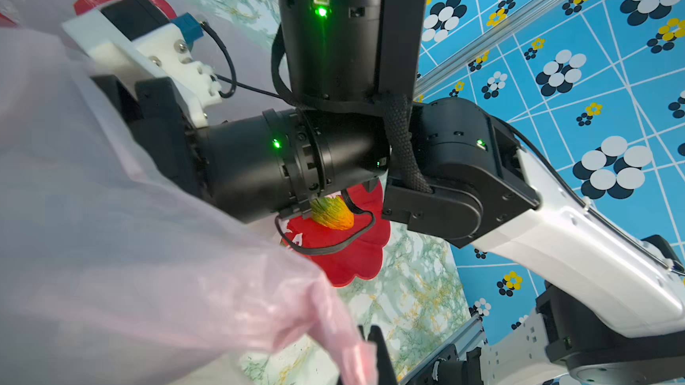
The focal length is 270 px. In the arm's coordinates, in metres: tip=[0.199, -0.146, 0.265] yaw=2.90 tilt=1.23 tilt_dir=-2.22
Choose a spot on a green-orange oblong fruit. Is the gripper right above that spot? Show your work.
Green-orange oblong fruit: at (331, 215)
Going straight down, the gripper lands at: (144, 364)
Error right in the image ≈ 0.162 m
Error up in the image ≈ 0.185 m
Image right, in the arm's axes = (cos(yaw), sin(yaw)) = (cos(2.90), sin(2.90)) = (-0.971, 0.239)
Image up, in the arm's axes = (-sin(yaw), cos(yaw)) = (-0.239, -0.971)
Move = error right × image right + error up × image up = 0.162 × (-0.971, 0.239) + 0.185 × (-0.239, -0.971) = (-0.202, -0.141) m
New position = tip + move = (0.199, -0.146) + (-0.202, -0.141) = (-0.003, -0.287) m
Distance to move = √((-0.202)² + (-0.141)²) = 0.246 m
Lined up (within 0.02 m)? 0.246 ≥ 0.02, so no
